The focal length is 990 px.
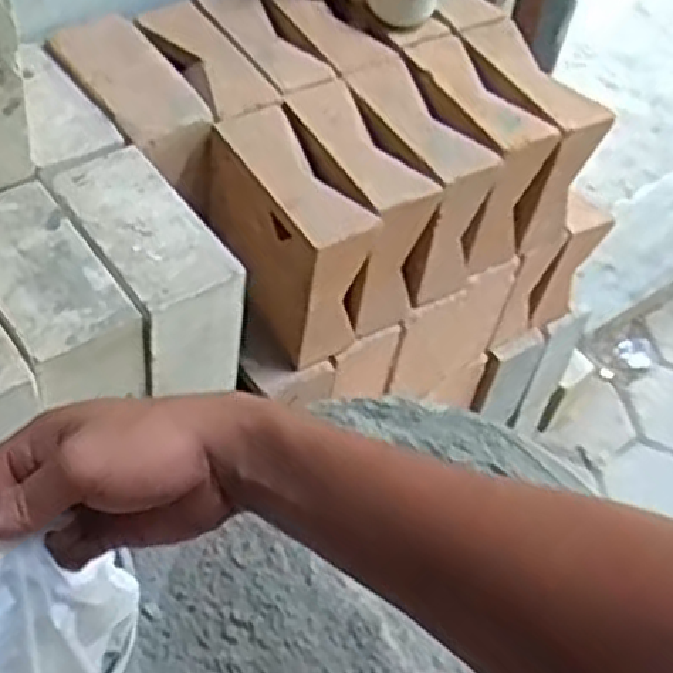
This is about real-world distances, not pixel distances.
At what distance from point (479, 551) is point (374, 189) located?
2.134 feet

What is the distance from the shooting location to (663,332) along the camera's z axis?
213.6 centimetres

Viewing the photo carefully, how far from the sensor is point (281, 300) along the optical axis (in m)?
1.06

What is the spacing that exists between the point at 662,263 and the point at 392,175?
1.39 metres

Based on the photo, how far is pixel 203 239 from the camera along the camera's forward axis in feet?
2.98

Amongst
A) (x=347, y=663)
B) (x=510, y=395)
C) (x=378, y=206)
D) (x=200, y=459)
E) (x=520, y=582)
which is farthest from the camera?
(x=510, y=395)

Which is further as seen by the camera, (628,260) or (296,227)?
(628,260)

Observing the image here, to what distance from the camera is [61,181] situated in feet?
3.08

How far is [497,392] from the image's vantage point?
5.004 ft

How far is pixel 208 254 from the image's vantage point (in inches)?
35.31

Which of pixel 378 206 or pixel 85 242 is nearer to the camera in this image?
pixel 85 242

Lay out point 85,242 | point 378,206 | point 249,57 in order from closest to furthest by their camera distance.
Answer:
point 85,242
point 378,206
point 249,57

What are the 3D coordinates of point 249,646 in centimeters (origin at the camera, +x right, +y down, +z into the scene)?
(-6.3, 22.4, 72.0)

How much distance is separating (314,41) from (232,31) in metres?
0.10

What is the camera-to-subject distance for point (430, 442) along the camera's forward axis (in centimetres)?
86.4

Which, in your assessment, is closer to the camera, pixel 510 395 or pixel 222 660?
pixel 222 660

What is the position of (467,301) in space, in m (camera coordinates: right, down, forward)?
(0.162, -0.043, 1.240)

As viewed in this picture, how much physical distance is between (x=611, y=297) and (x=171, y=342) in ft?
4.66

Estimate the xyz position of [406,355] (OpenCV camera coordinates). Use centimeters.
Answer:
(8.6, 2.3, 122.5)

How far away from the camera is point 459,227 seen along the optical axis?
3.641 feet

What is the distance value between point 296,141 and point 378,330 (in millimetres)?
239

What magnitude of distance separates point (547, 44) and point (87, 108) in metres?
0.86

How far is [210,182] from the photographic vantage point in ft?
3.50
